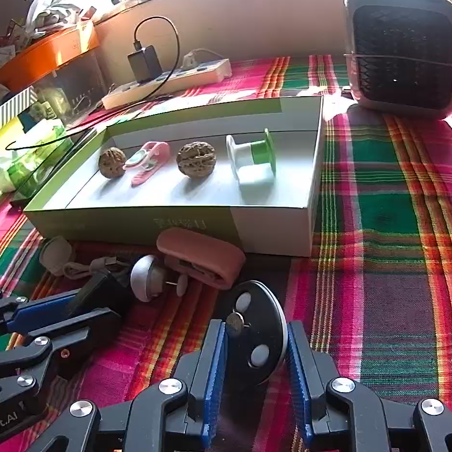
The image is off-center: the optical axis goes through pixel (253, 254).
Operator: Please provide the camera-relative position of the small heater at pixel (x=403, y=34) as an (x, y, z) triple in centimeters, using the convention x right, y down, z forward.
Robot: (13.2, -19.3, 18.1)
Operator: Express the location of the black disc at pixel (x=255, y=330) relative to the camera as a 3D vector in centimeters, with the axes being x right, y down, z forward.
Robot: (0.1, 3.1, 11.7)
